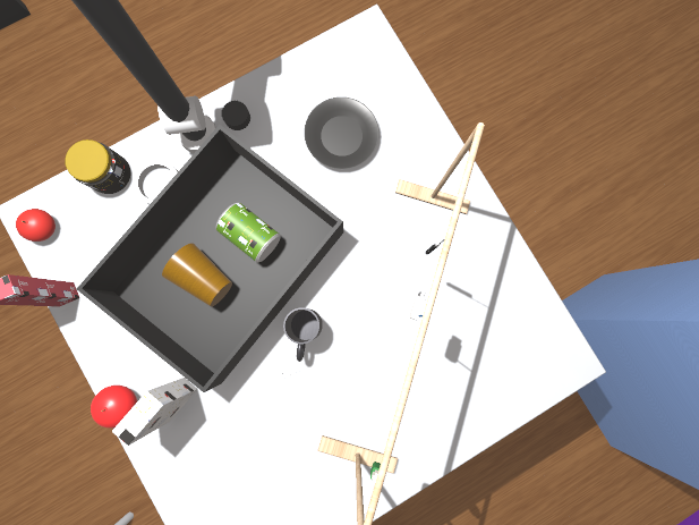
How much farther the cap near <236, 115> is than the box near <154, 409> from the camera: 21.9 cm.
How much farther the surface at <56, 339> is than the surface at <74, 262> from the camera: 86.5 cm.
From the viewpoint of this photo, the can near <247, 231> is 95.0 cm away.
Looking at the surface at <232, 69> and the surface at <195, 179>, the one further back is the surface at <232, 69>.
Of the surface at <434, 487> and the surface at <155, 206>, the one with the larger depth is the surface at <434, 487>.
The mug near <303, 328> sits 100.1 cm from the camera.
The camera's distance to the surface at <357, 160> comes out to 102.7 cm.
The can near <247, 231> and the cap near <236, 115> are 26.7 cm apart.
